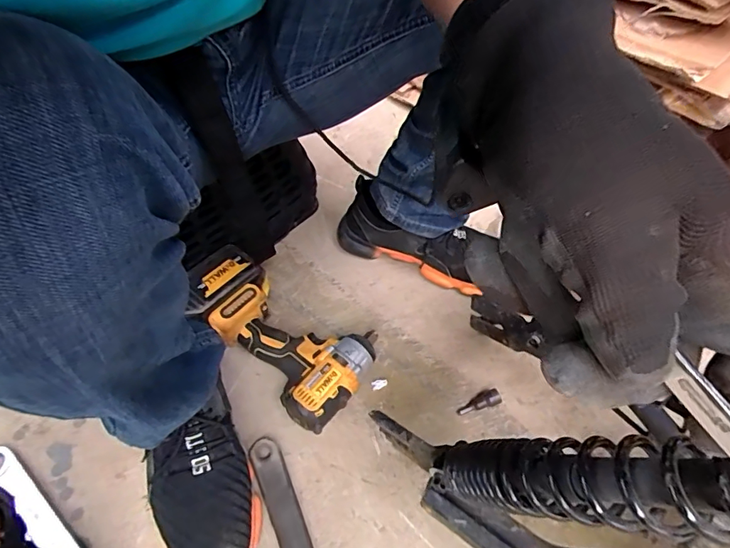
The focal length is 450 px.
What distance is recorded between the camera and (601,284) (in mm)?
131

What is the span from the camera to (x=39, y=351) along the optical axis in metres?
0.167

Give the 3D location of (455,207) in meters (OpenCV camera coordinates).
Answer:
(0.045, -0.033, 0.228)

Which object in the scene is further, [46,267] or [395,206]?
[395,206]

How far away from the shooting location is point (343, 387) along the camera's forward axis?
0.530 m

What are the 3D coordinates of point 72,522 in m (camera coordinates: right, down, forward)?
(-0.312, 0.265, 0.485)

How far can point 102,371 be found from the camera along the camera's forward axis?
0.205m

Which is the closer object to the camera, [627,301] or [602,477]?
[627,301]

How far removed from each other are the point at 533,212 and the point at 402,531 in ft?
1.494

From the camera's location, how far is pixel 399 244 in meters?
0.650

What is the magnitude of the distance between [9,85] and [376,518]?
1.623 feet

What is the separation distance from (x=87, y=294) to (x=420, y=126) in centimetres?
42.2

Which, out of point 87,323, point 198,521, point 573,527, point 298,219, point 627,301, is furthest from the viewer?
point 298,219

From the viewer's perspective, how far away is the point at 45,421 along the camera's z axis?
1.826ft

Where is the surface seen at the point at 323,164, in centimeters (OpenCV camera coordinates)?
(-7.6, -19.8, 82.7)

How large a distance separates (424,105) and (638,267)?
1.370ft

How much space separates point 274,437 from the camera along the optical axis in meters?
0.543

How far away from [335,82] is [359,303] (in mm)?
325

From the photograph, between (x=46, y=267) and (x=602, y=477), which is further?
(x=602, y=477)

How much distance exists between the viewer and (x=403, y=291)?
26.71 inches

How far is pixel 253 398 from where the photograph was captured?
1.899 ft

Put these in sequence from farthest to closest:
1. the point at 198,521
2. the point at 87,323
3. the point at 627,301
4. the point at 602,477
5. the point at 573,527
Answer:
the point at 573,527
the point at 198,521
the point at 602,477
the point at 87,323
the point at 627,301

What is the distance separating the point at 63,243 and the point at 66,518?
0.483 metres
